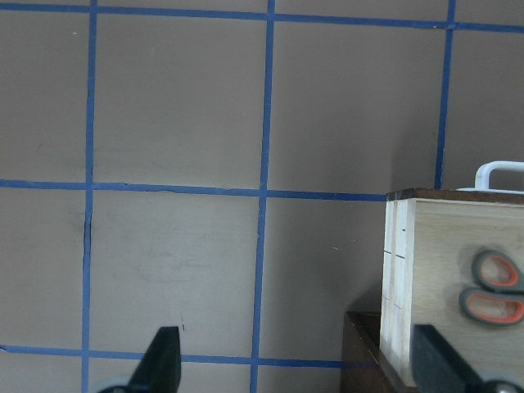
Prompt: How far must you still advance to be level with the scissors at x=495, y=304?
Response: ~9.4 inches

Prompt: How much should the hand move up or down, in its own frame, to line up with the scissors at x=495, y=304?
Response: 3.3 inches down

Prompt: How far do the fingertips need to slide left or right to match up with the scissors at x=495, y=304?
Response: 9.4 inches to the right

